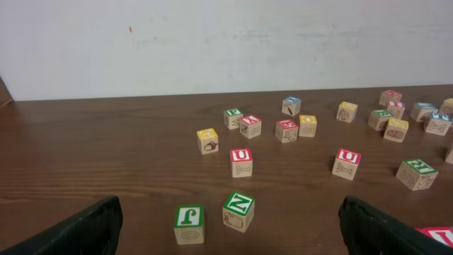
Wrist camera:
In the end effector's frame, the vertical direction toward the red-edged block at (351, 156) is down.
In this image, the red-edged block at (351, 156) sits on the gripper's right.
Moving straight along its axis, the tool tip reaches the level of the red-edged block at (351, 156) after 20.9 centimetres.
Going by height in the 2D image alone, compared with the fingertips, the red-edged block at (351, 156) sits higher.
